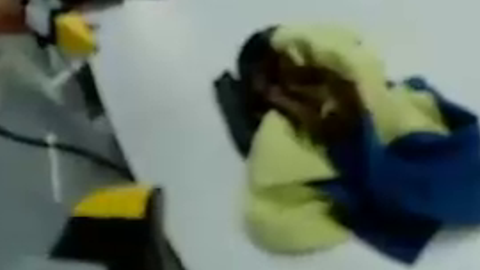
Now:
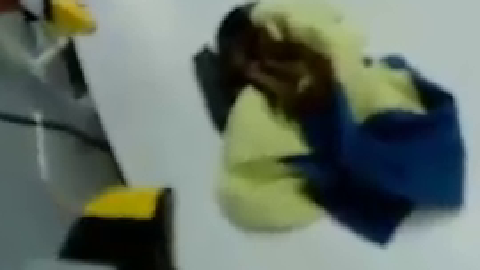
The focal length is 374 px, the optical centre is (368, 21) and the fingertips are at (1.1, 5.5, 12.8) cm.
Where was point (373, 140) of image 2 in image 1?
[399, 162]
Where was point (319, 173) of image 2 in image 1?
[346, 196]
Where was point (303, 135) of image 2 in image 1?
[328, 159]
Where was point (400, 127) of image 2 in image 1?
[425, 148]
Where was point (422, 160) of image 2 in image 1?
[447, 180]
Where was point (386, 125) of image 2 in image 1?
[411, 146]
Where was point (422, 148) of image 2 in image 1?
[447, 168]
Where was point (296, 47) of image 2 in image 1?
[318, 71]
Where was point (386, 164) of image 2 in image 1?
[412, 185]
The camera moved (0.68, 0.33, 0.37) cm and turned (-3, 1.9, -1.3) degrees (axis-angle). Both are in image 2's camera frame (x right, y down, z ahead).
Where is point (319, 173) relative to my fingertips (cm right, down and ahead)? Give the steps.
Match in image 1: (346, 196)
Lens distortion: too large to triangulate
Depth by eye ≈ 22.6 cm
Right of the camera ≈ -3.2 cm
Down from the camera ≈ 9.8 cm
Offset = (right, down, depth) - fingertips = (-3.2, 9.8, 22.6) - (1.1, 5.5, 12.8) = (-4.3, 4.3, 9.8) cm
Would closing now pinch that exact spot? no
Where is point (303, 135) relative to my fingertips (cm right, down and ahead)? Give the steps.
Match in image 1: (328, 159)
Lens distortion: too large to triangulate
Depth by eye ≈ 23.8 cm
Right of the camera ≈ -4.4 cm
Down from the camera ≈ 7.6 cm
Offset = (right, down, depth) - fingertips = (-4.4, 7.6, 23.8) - (1.1, 5.5, 12.8) = (-5.5, 2.1, 11.0) cm
Would closing now pinch that exact spot? no
